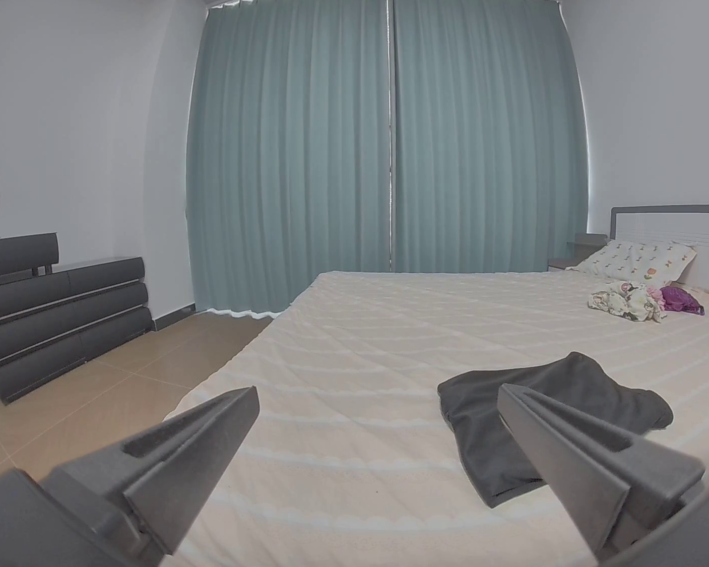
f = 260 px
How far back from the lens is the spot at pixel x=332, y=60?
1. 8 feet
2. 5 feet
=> 2.
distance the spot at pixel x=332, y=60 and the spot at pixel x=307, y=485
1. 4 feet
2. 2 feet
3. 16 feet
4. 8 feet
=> 4.
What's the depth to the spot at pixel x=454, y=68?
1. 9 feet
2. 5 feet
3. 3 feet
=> 2.
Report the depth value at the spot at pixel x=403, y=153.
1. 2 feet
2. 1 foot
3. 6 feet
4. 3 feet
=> 3.
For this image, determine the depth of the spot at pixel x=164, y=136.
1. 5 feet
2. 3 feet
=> 1.
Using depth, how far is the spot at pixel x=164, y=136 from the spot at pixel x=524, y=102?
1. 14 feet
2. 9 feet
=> 2.
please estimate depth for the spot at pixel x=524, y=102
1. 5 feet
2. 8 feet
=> 1.
